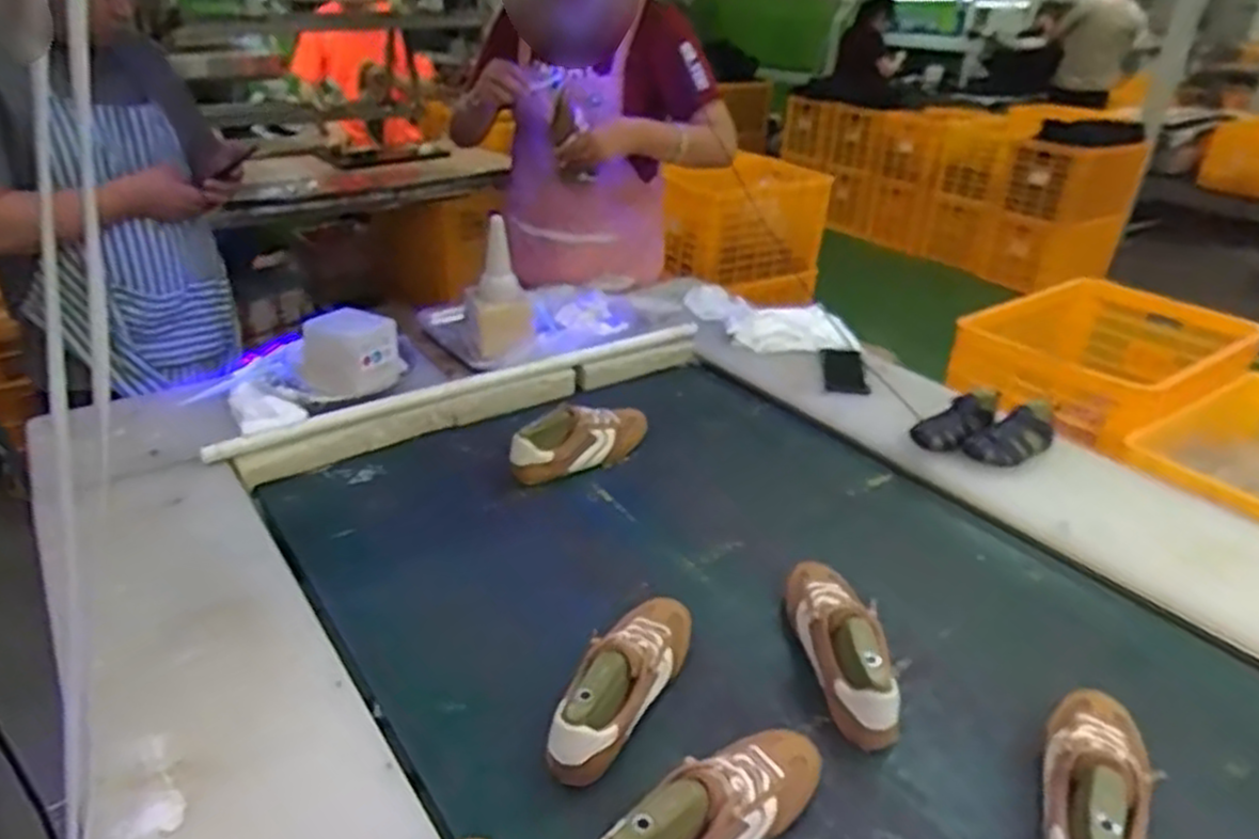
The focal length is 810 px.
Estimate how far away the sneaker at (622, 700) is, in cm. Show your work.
Edges: (679, 600), (552, 774)
Actual size across the view ≈ 22.0 cm
Apparent size = √((679 − 552)² + (774 − 600)²) = 215 px
Depth = focal length × actual size ÷ apparent size = 810 × 22.0 ÷ 215 = 82.9 cm
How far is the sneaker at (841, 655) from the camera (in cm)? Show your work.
Edges: (803, 561), (889, 747)
Actual size across the view ≈ 22.6 cm
Apparent size = √((889 − 803)² + (747 − 561)²) = 205 px
Depth = focal length × actual size ÷ apparent size = 810 × 22.6 ÷ 205 = 89.3 cm
